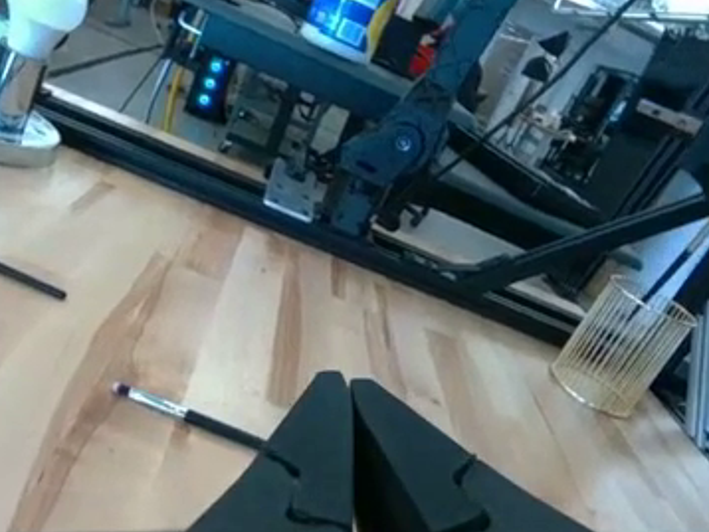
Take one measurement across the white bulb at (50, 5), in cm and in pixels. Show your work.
Real size ~ 5.5 cm
Edges: (8, 5), (86, 5)
Size in the image = 86 - 8 = 78 px
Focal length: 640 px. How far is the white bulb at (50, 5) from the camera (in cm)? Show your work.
Distance = focal length * real size / size in the image = 640 * 5.5 / 78 = 45.1 cm
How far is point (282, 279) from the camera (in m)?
0.53
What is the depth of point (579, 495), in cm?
41.9
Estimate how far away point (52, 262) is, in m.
0.41
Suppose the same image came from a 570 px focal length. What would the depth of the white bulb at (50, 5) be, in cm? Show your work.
Distance = focal length * real size / size in the image = 570 * 5.5 / 78 = 40.2 cm
